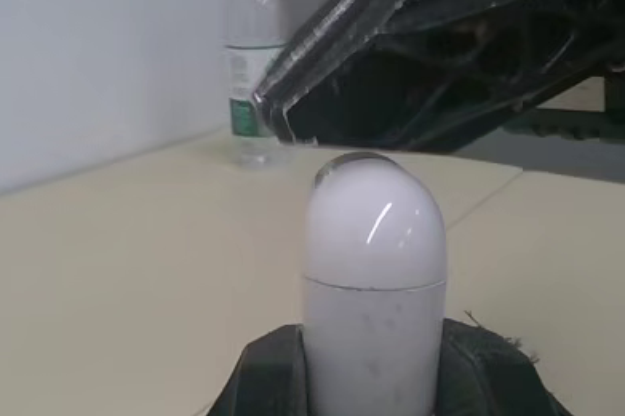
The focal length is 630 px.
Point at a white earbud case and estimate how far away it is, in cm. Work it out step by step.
Location: (368, 306)
Endpoints: (302, 304), (443, 304)
Size in the image = 443 - 302 = 141 px
True size ≈ 1.9 cm
Depth = focal length * true size / size in the image = 630 * 1.9 / 141 = 8.5 cm
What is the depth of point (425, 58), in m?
0.092
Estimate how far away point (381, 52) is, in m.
0.090
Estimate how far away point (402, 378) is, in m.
0.084
